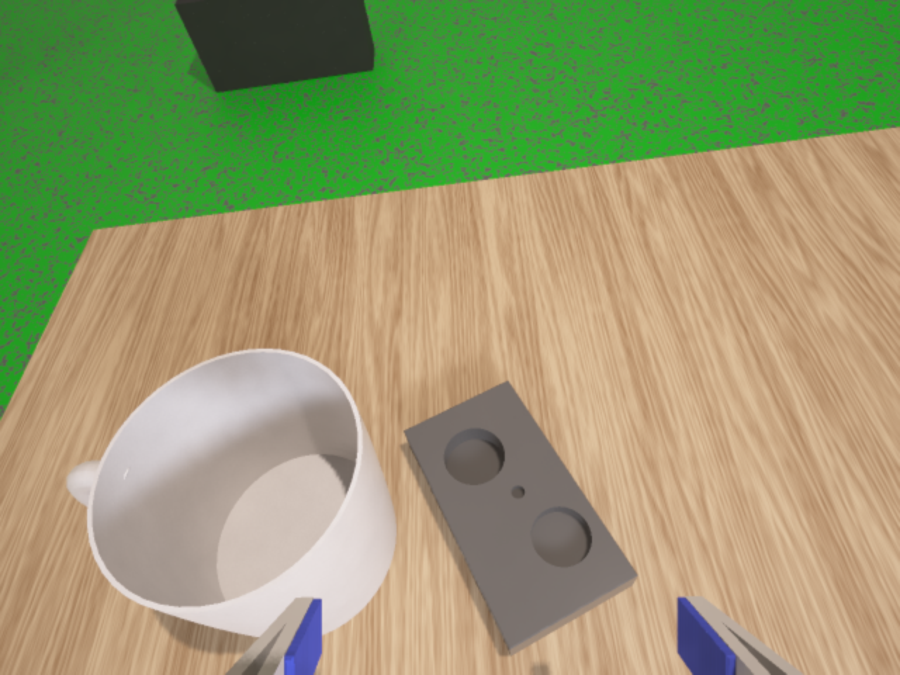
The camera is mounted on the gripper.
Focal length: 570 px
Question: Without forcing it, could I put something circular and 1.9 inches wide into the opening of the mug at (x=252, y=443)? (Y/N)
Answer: Y.

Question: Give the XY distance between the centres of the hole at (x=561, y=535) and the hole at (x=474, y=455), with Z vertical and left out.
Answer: 1.9 inches.

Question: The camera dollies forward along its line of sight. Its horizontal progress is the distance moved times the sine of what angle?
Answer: 37 deg.

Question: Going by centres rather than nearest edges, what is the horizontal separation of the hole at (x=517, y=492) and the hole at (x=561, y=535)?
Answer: 0.9 inches.

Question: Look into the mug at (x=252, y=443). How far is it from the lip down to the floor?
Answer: 3.0 inches.

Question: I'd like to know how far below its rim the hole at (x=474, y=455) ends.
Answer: 0.4 inches.

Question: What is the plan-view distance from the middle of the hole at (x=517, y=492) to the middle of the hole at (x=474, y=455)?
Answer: 0.9 inches.

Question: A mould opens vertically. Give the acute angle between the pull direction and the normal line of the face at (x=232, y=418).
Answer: 87 deg.

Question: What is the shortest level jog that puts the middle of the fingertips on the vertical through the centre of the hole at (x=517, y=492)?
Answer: 2.5 inches.

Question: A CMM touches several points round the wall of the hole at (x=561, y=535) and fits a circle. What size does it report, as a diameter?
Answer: 0.9 inches.

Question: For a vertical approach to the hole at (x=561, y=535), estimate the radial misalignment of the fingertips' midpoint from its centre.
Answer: 2.0 inches.

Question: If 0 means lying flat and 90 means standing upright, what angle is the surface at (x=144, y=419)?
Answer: 89 deg.

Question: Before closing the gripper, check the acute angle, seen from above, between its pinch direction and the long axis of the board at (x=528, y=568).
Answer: 64 deg.

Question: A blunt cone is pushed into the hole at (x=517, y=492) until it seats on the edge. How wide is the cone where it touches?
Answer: 0.2 inches.

